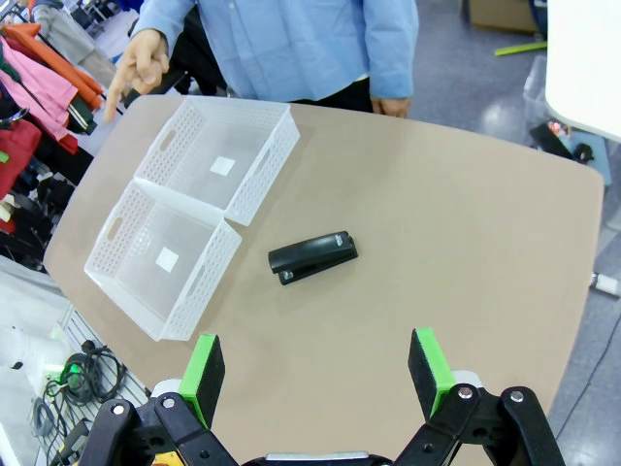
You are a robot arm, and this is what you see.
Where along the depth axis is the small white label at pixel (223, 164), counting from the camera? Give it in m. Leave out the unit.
0.66
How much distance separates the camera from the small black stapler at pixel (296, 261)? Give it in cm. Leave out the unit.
46
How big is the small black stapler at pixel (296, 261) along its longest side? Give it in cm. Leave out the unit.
11
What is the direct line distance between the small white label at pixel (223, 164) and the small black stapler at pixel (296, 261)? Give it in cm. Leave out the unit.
30
